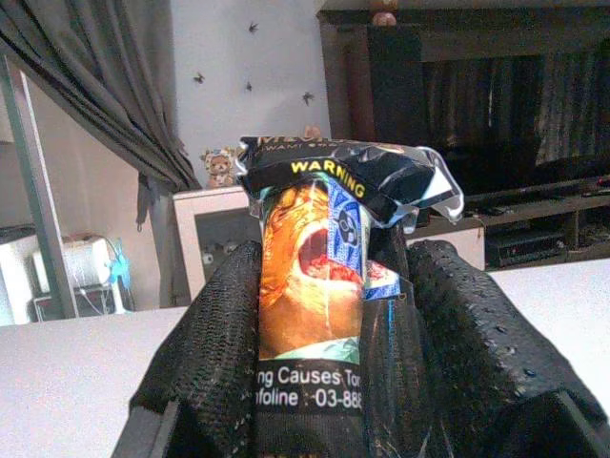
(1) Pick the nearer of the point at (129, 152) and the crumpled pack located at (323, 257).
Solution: The crumpled pack located at (323, 257), by the look of it.
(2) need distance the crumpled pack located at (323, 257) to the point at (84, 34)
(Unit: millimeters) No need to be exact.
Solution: I'd say 1407 millimeters.
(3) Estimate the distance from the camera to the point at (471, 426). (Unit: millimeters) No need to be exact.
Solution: Depth: 61 millimeters.
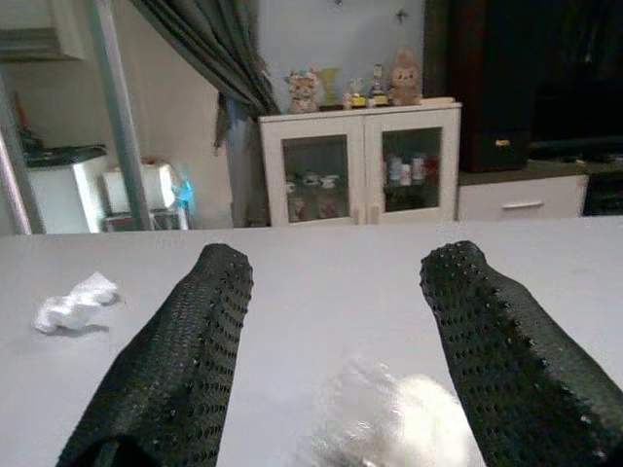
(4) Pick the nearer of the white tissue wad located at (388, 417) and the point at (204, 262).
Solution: The point at (204, 262), by the look of it.
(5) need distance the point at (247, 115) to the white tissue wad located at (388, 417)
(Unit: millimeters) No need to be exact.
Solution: I'd say 1216 millimeters.
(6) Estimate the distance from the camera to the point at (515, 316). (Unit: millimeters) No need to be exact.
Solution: Depth: 68 millimeters.
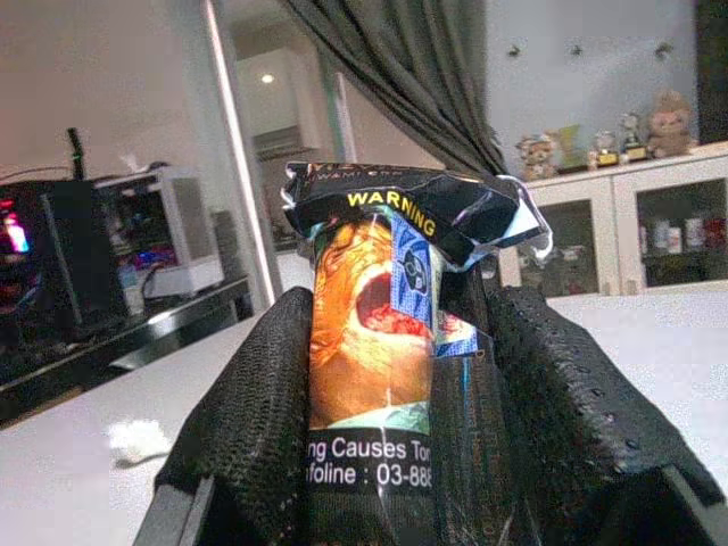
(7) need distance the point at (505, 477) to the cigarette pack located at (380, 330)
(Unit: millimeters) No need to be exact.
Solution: I'd say 31 millimeters.
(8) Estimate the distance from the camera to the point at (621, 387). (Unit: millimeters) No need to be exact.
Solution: Depth: 64 millimeters.
